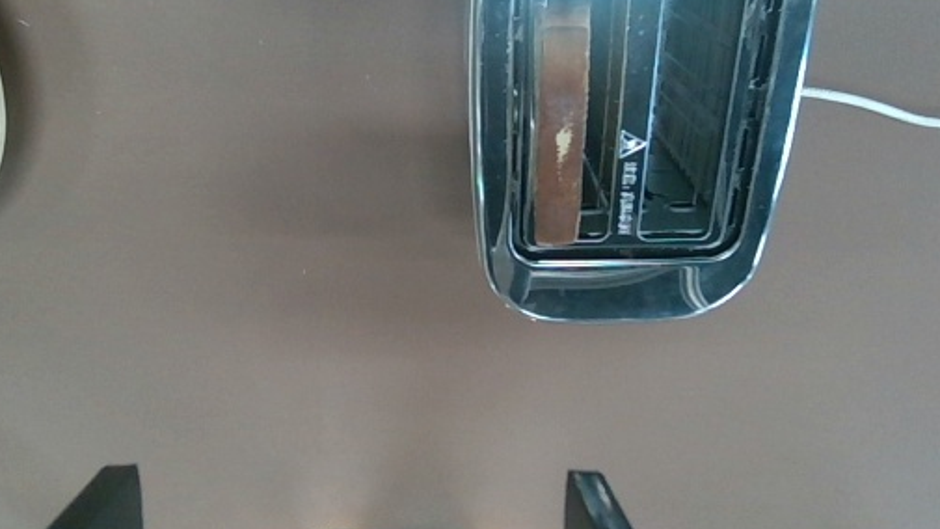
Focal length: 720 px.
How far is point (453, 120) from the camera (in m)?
0.539
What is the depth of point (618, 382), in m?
0.639
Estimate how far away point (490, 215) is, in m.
0.375
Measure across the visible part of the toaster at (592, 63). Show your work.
Actual size ≈ 15.6 cm
Endpoints: (467, 66), (806, 60)
Size in the image = √((806 − 467)² + (66 − 60)²) = 339 px
